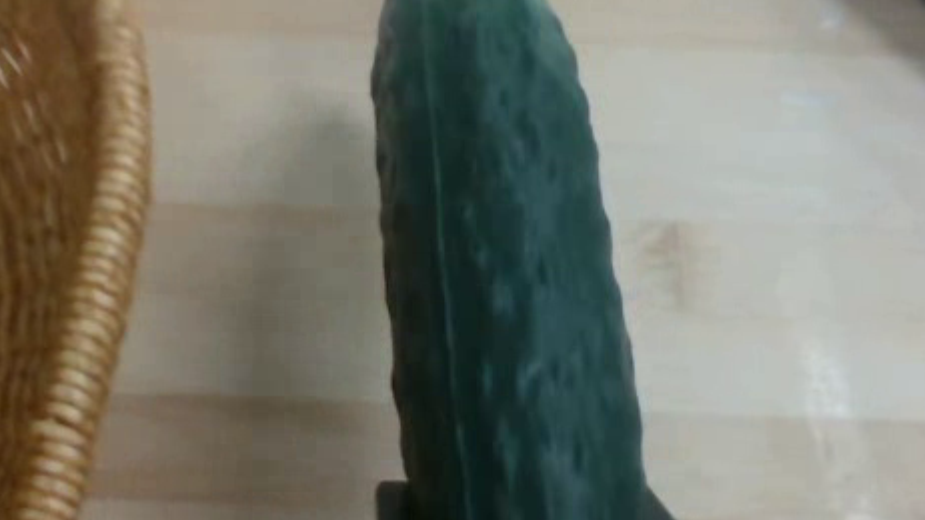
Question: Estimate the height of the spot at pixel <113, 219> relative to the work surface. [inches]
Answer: It's 3.0 in up.

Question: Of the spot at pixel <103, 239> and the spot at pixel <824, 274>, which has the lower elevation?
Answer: It's the spot at pixel <824, 274>.

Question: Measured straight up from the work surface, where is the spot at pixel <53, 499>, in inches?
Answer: Its height is 3.0 in.

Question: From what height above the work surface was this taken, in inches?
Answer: The camera is at 10.0 in.

